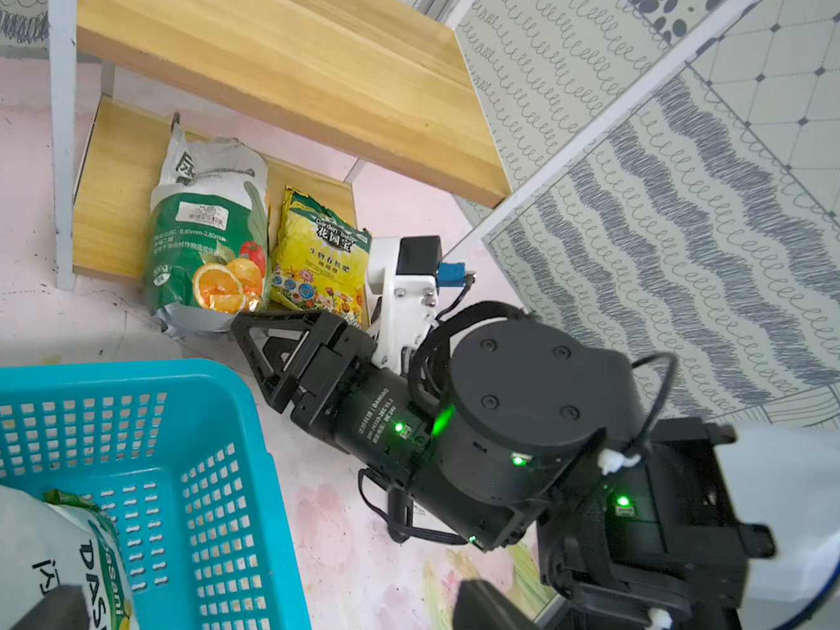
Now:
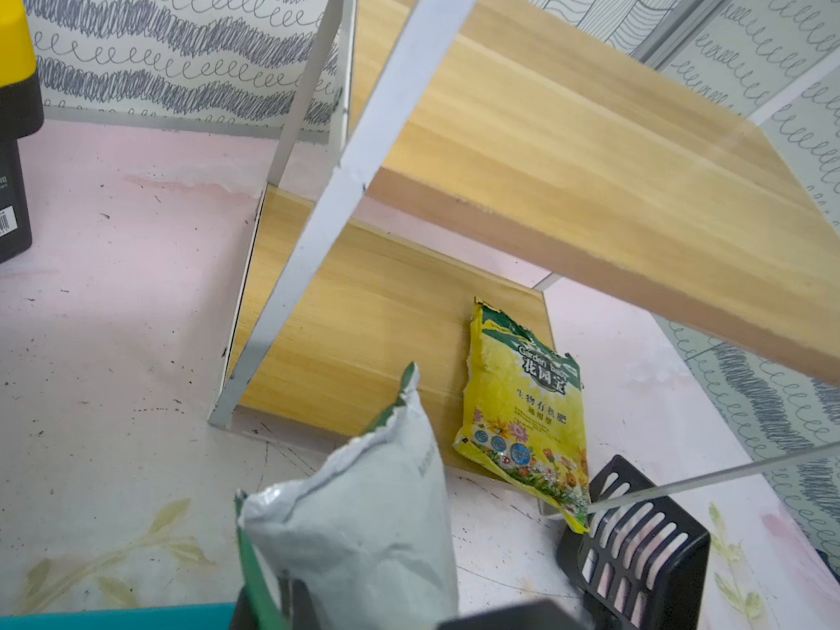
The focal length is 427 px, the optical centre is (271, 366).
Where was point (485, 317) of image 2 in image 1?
[293, 199]
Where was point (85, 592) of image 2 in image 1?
out of view
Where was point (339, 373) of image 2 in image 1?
hidden
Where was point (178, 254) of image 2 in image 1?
[32, 168]
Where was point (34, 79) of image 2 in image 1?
out of view
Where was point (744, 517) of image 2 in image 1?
hidden
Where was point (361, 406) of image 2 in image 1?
hidden
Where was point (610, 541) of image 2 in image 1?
hidden
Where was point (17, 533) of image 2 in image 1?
out of view
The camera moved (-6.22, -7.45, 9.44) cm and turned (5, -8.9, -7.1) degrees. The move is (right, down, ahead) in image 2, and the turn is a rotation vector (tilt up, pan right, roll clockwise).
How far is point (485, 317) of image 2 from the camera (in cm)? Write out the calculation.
Match in image 1: (293, 199)
Lens distortion: small, but non-square pixels can throw off triangulation
Estimated depth ≈ 35.9 cm
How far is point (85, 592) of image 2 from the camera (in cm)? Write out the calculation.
Match in image 1: out of view, so can't triangulate
Estimated depth ≈ 23.4 cm
